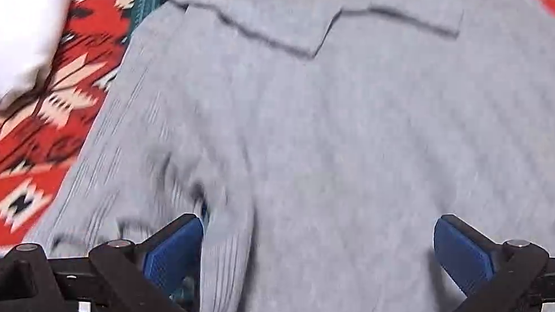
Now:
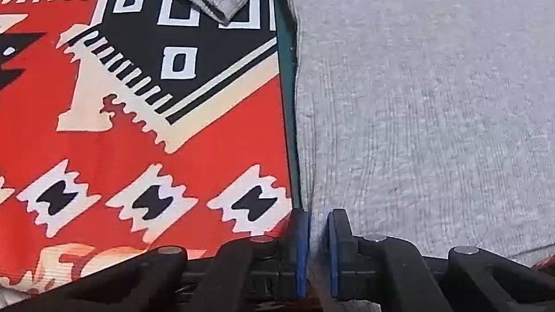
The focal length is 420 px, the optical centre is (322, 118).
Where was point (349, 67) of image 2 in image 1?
out of view
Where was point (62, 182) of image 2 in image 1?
out of view
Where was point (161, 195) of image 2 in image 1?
out of view
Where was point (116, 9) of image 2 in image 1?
out of view
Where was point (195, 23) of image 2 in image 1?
out of view
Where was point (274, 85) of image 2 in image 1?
out of view
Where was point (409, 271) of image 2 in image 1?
on the gripper
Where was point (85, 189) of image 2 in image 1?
out of view
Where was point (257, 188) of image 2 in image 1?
out of view
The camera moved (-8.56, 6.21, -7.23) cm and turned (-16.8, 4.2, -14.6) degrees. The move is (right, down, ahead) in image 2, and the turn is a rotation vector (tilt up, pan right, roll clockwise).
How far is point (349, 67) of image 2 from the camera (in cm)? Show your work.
In image 1: out of view, so can't triangulate
Estimated depth ≈ 21.4 cm
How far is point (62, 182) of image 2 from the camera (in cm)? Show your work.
In image 1: out of view, so can't triangulate
Estimated depth ≈ 15.3 cm
